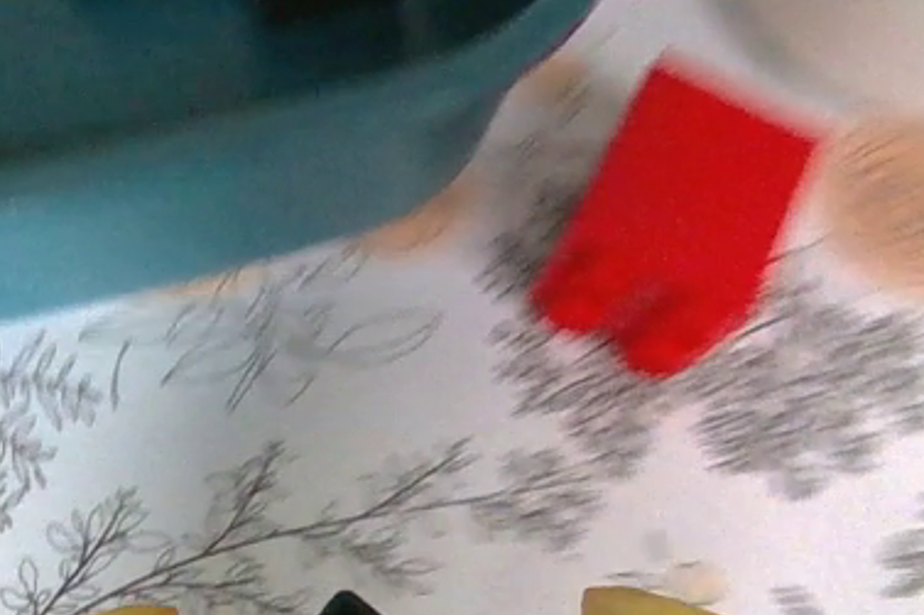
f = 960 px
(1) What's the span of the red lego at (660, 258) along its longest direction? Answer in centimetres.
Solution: Roughly 4.6 centimetres at its longest.
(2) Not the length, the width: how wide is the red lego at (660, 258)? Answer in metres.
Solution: My estimate is 0.030 metres.
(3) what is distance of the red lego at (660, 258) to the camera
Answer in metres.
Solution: Roughly 0.149 metres.
